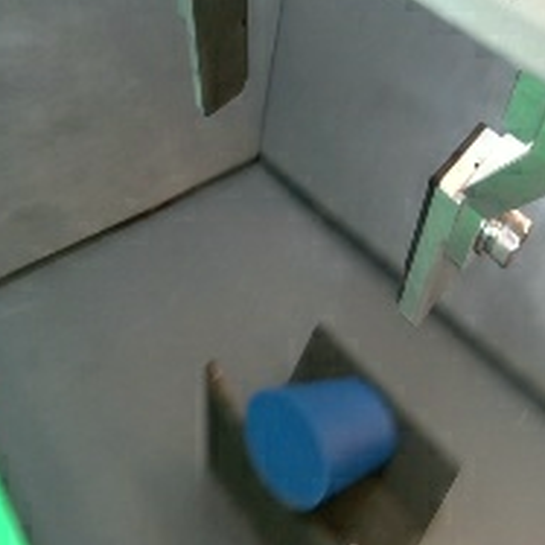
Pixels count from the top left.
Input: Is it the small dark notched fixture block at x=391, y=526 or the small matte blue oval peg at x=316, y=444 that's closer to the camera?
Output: The small matte blue oval peg sits closer.
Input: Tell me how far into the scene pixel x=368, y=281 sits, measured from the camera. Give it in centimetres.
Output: Its depth is about 43.0 cm.
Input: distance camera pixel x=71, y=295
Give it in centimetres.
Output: That's 38.4 cm.
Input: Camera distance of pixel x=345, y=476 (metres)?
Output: It's roughly 0.231 m from the lens.
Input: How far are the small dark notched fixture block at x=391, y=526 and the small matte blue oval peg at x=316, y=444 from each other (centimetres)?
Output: roughly 10.3 cm
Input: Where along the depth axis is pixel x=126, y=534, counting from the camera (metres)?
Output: Approximately 0.273 m.
